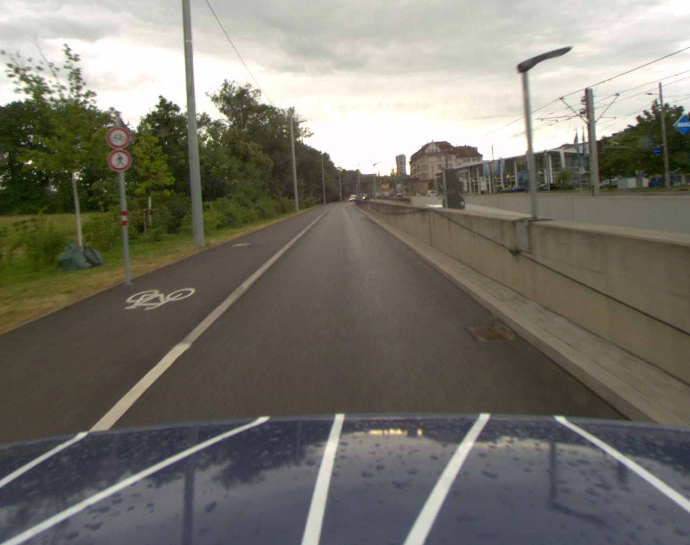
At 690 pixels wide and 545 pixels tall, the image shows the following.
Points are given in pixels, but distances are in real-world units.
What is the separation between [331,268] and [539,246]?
571 cm

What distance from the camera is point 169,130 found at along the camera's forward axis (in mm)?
25125

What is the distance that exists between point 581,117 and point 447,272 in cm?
2469

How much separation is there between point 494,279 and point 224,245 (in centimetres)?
1079

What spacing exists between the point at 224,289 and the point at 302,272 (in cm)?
218

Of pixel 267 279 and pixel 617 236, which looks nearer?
pixel 267 279

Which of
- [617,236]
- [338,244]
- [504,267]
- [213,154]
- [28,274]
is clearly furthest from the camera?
[213,154]

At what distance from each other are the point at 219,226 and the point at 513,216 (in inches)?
765

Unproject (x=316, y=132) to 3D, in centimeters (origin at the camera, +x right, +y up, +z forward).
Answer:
(-531, 2570, 7592)

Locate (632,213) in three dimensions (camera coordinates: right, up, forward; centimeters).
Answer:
(1158, 242, 1728)

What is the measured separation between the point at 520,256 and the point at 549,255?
762 millimetres

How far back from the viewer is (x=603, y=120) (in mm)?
25994

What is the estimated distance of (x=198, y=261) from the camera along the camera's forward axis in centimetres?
1174

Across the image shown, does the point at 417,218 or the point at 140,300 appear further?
the point at 417,218

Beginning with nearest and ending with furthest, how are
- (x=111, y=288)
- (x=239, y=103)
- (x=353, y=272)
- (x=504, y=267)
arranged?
(x=504, y=267)
(x=111, y=288)
(x=353, y=272)
(x=239, y=103)

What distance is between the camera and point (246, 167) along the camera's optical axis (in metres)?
43.8

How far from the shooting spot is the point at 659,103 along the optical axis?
47940mm

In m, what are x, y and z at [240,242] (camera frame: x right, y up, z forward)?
(-3.95, 1.15, 16.12)

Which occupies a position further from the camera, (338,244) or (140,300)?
(338,244)

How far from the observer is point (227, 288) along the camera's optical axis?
8089 millimetres

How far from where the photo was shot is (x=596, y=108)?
2562cm

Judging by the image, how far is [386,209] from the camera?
22144 millimetres

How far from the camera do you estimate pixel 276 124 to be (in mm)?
64534
